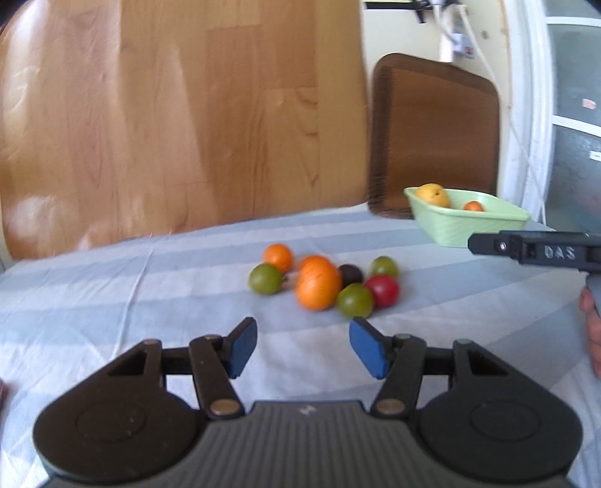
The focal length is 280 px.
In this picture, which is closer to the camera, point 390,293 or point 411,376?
point 411,376

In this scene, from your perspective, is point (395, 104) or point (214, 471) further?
point (395, 104)

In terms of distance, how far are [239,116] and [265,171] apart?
0.105m

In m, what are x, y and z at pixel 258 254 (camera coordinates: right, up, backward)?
(-0.059, 0.005, -0.336)

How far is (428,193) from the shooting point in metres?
0.406

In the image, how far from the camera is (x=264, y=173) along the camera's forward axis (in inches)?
17.97

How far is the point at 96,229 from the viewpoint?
0.393m

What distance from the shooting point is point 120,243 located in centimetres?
39.6

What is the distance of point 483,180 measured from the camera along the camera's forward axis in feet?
1.861

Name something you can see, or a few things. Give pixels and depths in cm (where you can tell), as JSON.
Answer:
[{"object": "brown woven mat", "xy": [431, 139], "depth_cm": 48.3}, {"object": "green bowl", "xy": [462, 229], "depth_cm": 31.9}, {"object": "orange", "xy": [473, 205]}, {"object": "wooden board", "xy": [169, 131], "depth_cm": 38.0}, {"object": "white cord", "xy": [524, 151]}, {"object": "yellow fruit", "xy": [431, 195], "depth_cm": 40.3}]

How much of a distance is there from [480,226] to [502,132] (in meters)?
0.458

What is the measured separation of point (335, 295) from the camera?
21.7 cm

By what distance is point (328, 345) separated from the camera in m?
0.195

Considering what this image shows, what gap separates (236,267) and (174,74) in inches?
13.11

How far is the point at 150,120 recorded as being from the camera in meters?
0.362

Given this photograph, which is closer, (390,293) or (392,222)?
(390,293)

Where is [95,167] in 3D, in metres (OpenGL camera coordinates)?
(-0.367, 0.158, -0.362)

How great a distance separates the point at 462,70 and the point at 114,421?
2.223 feet
